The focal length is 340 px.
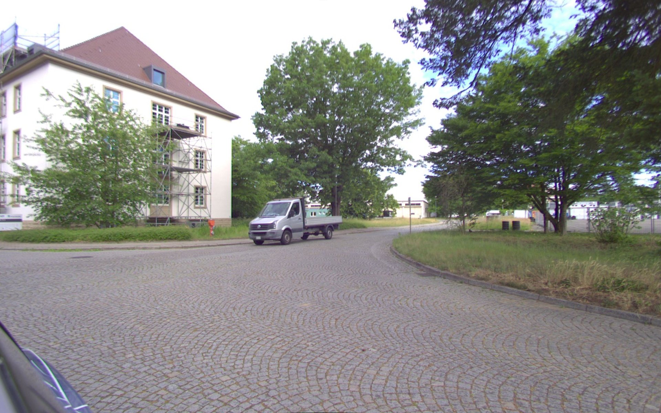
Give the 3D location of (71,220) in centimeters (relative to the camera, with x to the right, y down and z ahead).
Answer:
(-1560, 89, 2106)

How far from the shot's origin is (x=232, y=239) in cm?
2104

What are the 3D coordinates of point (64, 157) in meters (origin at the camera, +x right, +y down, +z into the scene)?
(-15.72, -2.83, 20.67)

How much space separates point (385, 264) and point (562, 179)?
15.4 metres

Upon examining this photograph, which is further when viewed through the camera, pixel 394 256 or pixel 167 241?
pixel 167 241

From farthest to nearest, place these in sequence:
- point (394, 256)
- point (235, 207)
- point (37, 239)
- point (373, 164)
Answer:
point (235, 207) → point (373, 164) → point (37, 239) → point (394, 256)

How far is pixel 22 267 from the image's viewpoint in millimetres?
9882

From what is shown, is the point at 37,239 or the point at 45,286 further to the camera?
the point at 37,239

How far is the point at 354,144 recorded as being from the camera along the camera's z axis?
32120 mm

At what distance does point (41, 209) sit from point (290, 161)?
54.9 ft

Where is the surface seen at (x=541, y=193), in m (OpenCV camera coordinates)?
(11.61, -0.60, 18.48)

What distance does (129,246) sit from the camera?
17.2 metres

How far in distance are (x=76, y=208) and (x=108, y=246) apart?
597 centimetres

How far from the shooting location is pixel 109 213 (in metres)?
22.4

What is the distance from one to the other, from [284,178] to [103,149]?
1275 centimetres

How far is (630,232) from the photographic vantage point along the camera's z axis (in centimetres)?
1398

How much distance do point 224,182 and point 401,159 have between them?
18756mm

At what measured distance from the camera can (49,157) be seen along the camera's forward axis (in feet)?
76.9

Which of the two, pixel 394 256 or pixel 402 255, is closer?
pixel 402 255

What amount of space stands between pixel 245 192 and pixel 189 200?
13.7 m

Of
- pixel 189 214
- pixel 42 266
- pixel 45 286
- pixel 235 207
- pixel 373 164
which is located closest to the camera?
pixel 45 286

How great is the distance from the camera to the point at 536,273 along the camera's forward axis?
25.0 ft

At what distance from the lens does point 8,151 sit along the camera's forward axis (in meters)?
26.9
